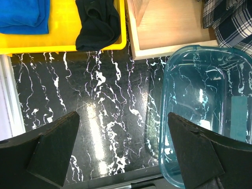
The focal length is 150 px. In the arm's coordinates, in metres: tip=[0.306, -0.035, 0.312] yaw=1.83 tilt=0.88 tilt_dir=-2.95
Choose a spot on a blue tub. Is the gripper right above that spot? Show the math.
Blue tub: pixel (204, 110)
Going straight down, the gripper lands at: (116, 103)
Offset right in the image ≈ 0.271 m
Offset up in the image ≈ -0.020 m
Image right, in the arm's axes = (cos(yaw), sin(yaw)) = (cos(1.83), sin(1.83)) = (-0.256, 0.967)
Image up, in the arm's axes = (-sin(yaw), cos(yaw)) = (-0.967, -0.256)
Move = offset right * image right + offset up * image up = 0.271 * (-0.256, 0.967) + (-0.020) * (-0.967, -0.256) = (-0.050, 0.267) m
Goal = tip + move = (0.306, -0.035) + (-0.050, 0.267) = (0.256, 0.232) m
Distance to move = sqrt((-0.050)^2 + 0.267^2) = 0.272 m
Lined up (within 0.02 m)? 0.272 >= 0.02, so no
